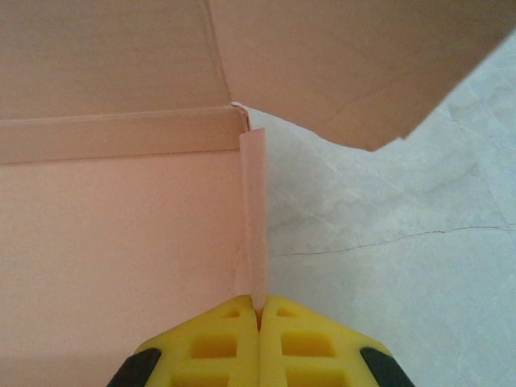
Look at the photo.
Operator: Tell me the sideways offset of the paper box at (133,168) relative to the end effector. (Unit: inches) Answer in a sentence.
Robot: I need to move sideways to line up with the paper box at (133,168), and the move is 1.9 inches left.
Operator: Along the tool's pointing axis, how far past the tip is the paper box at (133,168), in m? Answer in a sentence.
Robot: Along the gripper's pointing direction, the paper box at (133,168) lies ahead of the fingertips by 0.046 metres.
